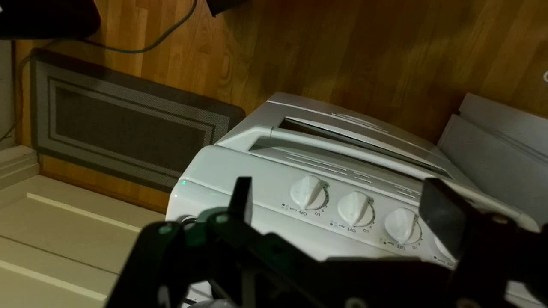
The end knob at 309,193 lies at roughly 42.1 centimeters from the camera.
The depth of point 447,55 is 112.8 centimeters.
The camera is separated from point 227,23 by 122.0 centimeters.
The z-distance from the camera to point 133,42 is 131.1 centimeters.
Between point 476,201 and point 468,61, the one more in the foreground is point 476,201.
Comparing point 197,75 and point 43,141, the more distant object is point 43,141.
